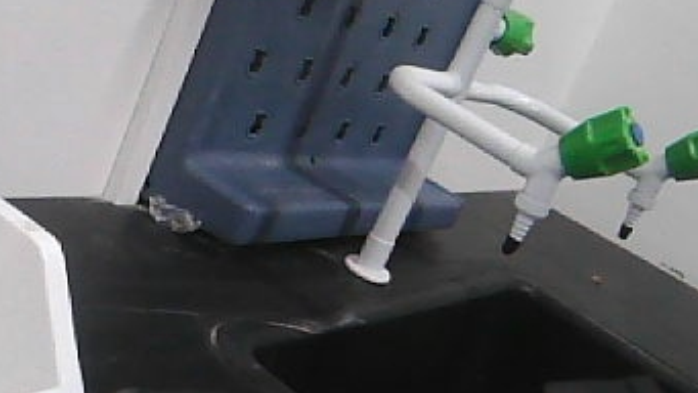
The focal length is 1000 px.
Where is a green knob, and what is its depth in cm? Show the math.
Pixel: (604, 148)
Edges: (561, 159), (641, 133)
Size in pixels = √((641 - 561)² + (159 - 133)²) = 84 px
Real size ≈ 5.4 cm
Distance = focal length · real size / size in pixels = 1000 · 5.4 / 84 = 64.3 cm
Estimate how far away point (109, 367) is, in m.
0.574
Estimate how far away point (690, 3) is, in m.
1.406
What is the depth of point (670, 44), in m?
1.422
